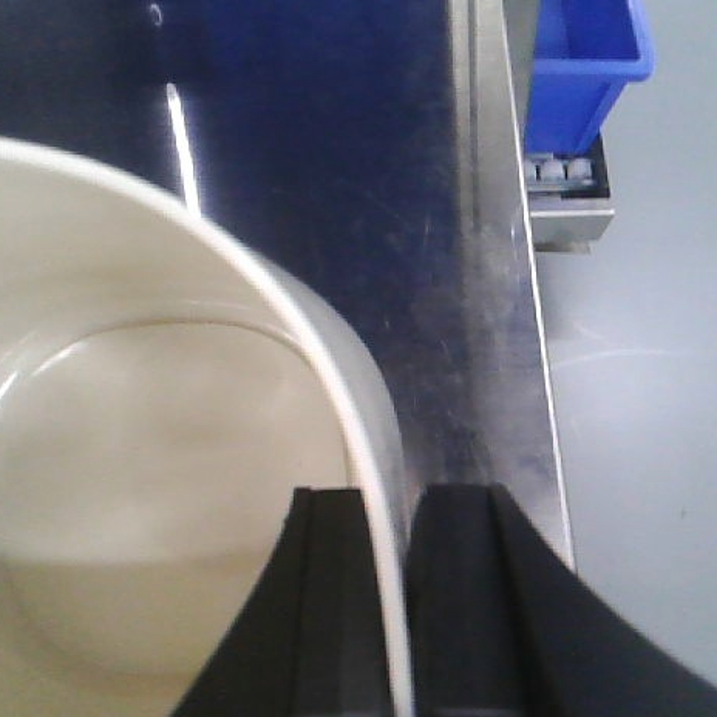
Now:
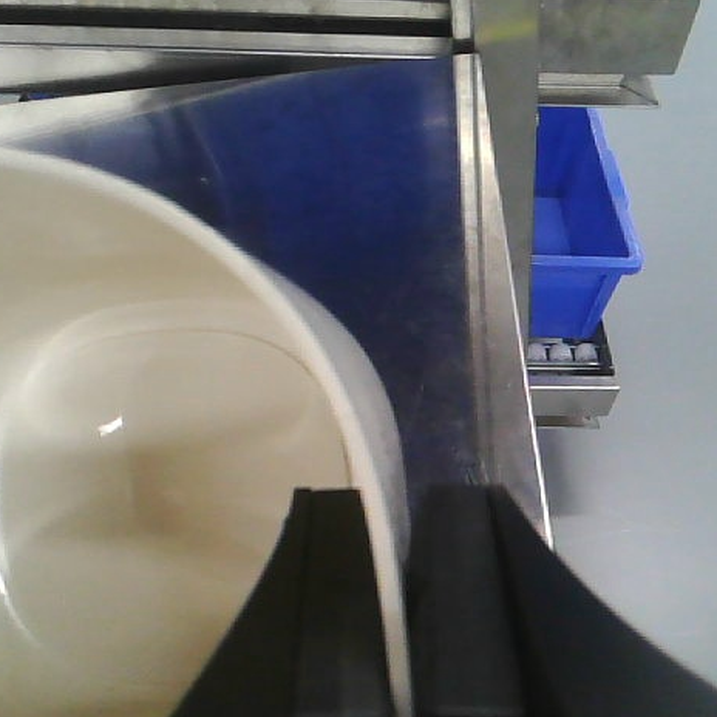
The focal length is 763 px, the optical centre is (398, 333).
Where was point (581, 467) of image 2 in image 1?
[567, 291]
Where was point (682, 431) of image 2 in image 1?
[674, 251]
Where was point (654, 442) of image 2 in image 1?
[644, 263]
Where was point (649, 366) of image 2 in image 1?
[645, 178]
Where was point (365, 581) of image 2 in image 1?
on the gripper
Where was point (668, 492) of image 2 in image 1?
[654, 315]
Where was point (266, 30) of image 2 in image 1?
out of view
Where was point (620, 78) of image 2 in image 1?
out of view
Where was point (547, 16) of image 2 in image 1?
out of view
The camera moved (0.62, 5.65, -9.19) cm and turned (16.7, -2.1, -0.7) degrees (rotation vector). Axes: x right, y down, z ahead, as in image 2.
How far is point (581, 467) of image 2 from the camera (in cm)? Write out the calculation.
Match in image 1: (567, 291)
Lens distortion: small
Without the rotation = (567, 291) rotated by (-16.7, 2.1, 0.7) degrees = (601, 520)
Parallax in y = 520 - 467 = 53 px
Pixels from centre = 520 - 333 = 187 px
Depth = (focal length * move down - pixels from centre * move ahead) / parallax = (763 * 5.65 - 187 * (-9.19)) / 53 = (4310.95 - (-1718.53)) / 53 = 6029.48 / 53 = 113.8 cm
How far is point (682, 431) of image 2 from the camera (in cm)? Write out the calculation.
Match in image 1: (674, 251)
Lens distortion: small
Without the rotation = (674, 251) rotated by (-16.7, 2.1, 0.7) degrees = (709, 479)
Parallax in y = 479 - 431 = 48 px
Pixels from centre = 479 - 333 = 146 px
Depth = (focal length * move down - pixels from centre * move ahead) / parallax = (763 * 5.65 - 146 * (-9.19)) / 48 = (4310.95 - (-1341.74)) / 48 = 5652.69 / 48 = 117.8 cm
